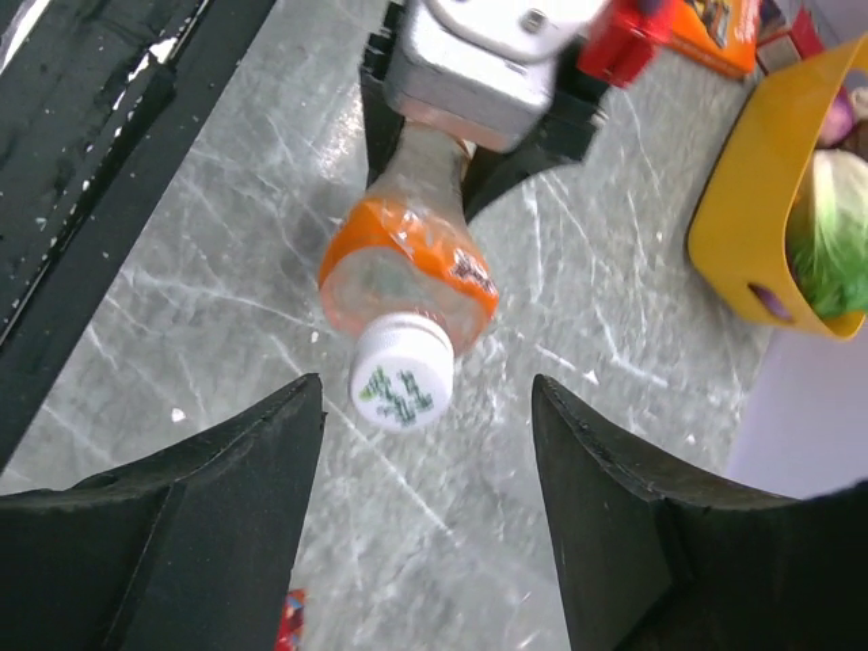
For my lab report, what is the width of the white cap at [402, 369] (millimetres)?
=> about 29 millimetres
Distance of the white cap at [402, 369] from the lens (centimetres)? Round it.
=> about 15 centimetres
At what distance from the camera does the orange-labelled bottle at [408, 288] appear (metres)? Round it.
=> about 0.18 metres
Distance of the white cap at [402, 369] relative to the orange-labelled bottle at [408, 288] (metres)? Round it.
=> about 0.04 metres
